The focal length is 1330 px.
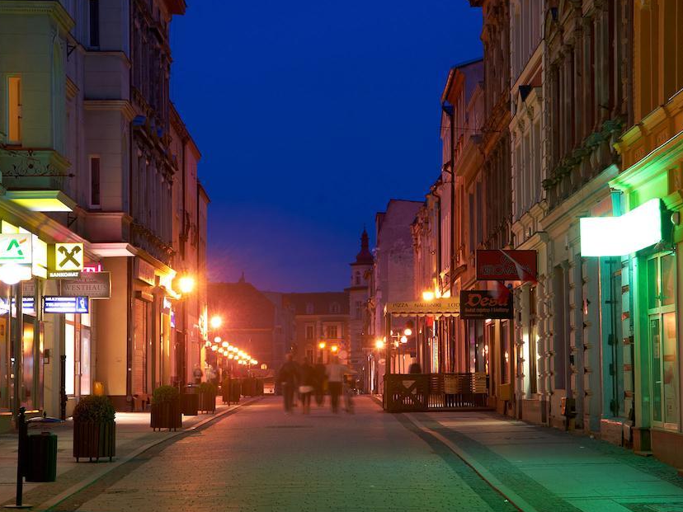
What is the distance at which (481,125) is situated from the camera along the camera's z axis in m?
47.5

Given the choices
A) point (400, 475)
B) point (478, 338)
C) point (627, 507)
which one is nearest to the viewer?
point (627, 507)

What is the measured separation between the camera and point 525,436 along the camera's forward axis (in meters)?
26.2

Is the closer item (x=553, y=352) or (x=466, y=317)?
(x=553, y=352)

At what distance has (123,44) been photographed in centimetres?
4135

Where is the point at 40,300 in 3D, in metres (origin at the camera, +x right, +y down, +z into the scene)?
(-7.43, 1.10, 32.75)

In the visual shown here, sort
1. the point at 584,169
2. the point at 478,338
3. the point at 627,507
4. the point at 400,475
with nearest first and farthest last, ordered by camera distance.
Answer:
the point at 627,507 → the point at 400,475 → the point at 584,169 → the point at 478,338

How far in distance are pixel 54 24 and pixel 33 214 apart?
176 inches

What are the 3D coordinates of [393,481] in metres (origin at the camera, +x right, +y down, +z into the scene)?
(0.66, 2.84, 16.84)

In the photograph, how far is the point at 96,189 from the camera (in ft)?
133

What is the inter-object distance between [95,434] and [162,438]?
675 cm

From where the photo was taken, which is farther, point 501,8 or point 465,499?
point 501,8

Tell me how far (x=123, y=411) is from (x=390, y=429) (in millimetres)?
14144

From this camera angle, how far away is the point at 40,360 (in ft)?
109

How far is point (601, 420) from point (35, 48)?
567 inches

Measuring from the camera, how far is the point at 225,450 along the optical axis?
22.8 metres

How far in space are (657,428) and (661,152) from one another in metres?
4.22

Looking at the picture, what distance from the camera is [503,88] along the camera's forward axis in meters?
40.2

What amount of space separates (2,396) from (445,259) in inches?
1316

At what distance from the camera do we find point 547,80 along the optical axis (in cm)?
3032

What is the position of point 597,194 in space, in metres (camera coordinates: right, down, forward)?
(4.53, -1.09, 23.66)

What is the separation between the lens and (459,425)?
1241 inches

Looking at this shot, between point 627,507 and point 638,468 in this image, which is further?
point 638,468
